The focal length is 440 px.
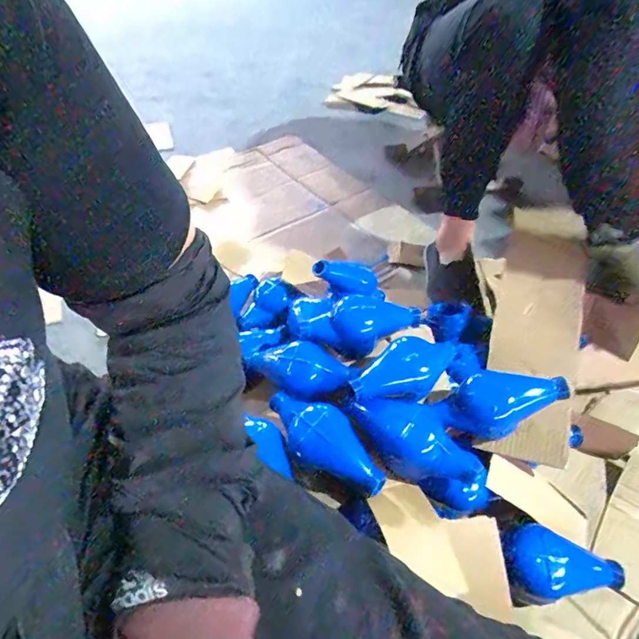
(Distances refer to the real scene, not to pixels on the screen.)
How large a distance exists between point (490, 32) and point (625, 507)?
69.4cm

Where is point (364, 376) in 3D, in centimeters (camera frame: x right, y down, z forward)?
(6.3, 8.0, 61.0)

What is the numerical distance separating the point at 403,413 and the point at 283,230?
68.5cm

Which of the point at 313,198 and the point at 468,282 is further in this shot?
the point at 313,198

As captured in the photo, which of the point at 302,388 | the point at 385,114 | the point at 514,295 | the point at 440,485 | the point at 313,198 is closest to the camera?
the point at 440,485

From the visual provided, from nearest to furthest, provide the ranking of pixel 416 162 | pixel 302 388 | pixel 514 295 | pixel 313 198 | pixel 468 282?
1. pixel 302 388
2. pixel 514 295
3. pixel 468 282
4. pixel 313 198
5. pixel 416 162

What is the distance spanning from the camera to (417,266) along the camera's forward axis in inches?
39.16

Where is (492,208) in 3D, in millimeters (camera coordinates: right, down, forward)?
(474, -303, 1197)

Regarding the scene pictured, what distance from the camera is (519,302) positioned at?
77.6 centimetres

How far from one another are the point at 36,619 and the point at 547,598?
1.758 ft

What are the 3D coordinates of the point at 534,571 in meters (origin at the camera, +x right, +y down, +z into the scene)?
(0.256, 0.300, 0.520)

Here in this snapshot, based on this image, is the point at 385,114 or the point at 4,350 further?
the point at 385,114

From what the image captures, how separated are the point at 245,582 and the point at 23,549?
0.417 ft

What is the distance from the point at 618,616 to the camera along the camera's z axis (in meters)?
0.549

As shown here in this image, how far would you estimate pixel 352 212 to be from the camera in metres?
1.132

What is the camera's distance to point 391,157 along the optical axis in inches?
56.93

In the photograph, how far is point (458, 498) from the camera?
58.2 centimetres

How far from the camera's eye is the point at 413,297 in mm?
931

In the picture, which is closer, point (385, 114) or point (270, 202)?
point (270, 202)

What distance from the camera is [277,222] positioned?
1.243 m

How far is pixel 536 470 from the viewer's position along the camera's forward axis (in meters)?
0.628

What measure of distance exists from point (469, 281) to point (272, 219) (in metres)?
0.606

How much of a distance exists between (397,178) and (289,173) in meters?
0.392
